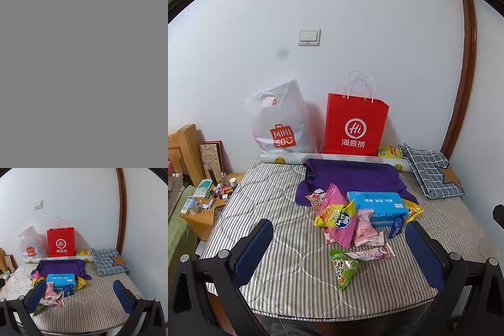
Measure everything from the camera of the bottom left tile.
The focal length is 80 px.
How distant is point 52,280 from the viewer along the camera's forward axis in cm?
36.2

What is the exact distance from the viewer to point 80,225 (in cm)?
70.8

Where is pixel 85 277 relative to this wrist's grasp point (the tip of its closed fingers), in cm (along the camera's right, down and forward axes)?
(1.4, 11.3, 34.8)

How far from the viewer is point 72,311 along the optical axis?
267 mm

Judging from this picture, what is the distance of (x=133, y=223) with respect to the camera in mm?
558

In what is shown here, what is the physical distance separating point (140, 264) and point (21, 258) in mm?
1229

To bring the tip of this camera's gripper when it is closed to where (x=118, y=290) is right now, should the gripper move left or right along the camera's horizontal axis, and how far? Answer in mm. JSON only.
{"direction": "right", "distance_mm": 50}

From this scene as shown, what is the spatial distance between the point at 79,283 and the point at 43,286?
0.332 metres

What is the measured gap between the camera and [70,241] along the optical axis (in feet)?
2.088

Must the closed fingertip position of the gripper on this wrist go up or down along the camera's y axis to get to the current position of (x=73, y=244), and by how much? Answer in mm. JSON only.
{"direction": "up", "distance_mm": 111}

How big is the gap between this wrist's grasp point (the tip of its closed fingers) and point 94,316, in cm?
25.8

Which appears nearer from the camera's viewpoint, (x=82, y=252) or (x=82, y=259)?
(x=82, y=259)

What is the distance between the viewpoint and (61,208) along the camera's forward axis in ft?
2.025

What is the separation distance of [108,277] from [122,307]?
24.1cm

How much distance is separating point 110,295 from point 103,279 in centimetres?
13.8

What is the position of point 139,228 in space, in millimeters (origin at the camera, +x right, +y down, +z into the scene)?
(437, -196, 501)

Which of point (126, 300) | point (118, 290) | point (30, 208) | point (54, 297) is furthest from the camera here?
point (30, 208)

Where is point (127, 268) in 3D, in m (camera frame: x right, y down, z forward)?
(0.351, 0.126, 0.556)

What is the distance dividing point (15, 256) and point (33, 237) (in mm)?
513

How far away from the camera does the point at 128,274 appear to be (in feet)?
2.181

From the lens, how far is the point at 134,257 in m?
0.583

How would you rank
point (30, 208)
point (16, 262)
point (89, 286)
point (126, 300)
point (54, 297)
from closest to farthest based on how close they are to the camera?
point (126, 300) < point (54, 297) < point (89, 286) < point (30, 208) < point (16, 262)

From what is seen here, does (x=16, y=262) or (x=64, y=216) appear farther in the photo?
(x=16, y=262)

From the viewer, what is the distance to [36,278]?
317mm

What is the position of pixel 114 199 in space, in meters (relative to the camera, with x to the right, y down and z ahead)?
(0.307, -0.525, 0.627)

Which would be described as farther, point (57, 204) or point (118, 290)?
point (57, 204)

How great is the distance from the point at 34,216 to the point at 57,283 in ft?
2.145
